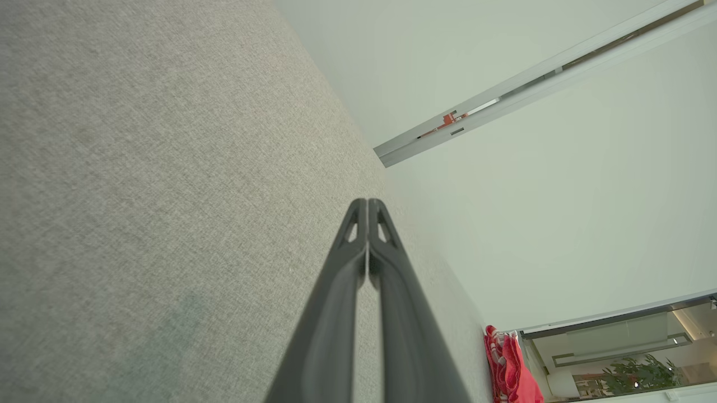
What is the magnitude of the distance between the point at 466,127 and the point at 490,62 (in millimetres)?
160

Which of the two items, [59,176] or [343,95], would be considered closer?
[59,176]

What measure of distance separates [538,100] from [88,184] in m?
0.798

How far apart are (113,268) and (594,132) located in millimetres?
909

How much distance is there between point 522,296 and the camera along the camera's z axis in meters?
1.040

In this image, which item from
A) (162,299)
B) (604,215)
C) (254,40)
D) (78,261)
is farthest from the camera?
(604,215)

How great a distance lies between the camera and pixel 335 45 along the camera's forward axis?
2.143 feet

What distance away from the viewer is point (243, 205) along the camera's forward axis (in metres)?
0.188

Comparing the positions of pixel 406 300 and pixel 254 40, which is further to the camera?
pixel 254 40

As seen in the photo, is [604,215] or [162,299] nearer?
[162,299]

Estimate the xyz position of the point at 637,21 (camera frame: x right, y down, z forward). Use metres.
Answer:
(0.575, -0.352, 0.522)

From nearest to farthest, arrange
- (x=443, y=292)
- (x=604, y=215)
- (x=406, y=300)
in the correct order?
1. (x=406, y=300)
2. (x=443, y=292)
3. (x=604, y=215)

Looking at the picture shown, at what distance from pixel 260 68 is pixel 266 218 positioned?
0.510 feet

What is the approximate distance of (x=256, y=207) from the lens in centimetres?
19.6

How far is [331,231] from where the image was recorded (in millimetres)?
257

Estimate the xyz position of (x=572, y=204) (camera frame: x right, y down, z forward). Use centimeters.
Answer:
(62.8, 3.5, 78.4)

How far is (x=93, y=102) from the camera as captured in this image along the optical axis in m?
0.136

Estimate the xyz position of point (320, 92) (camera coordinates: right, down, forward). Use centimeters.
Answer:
(-4.9, -13.1, 35.7)

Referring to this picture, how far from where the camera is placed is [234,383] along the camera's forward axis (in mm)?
147

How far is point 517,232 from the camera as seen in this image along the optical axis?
87.4cm

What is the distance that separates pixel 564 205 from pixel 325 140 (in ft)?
2.661

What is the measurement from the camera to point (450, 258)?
3.248 ft

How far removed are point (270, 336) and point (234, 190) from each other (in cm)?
9.9
